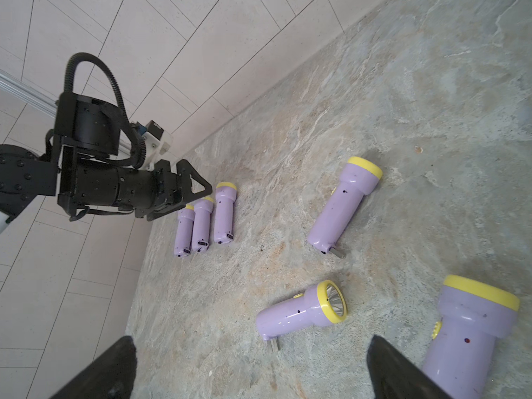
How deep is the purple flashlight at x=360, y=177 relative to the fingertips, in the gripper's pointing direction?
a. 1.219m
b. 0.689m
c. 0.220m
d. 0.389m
c. 0.220m
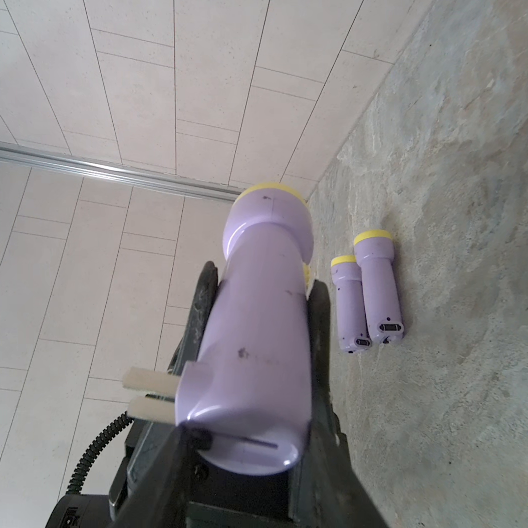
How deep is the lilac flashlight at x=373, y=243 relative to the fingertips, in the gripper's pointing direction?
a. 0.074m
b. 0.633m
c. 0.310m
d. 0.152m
c. 0.310m
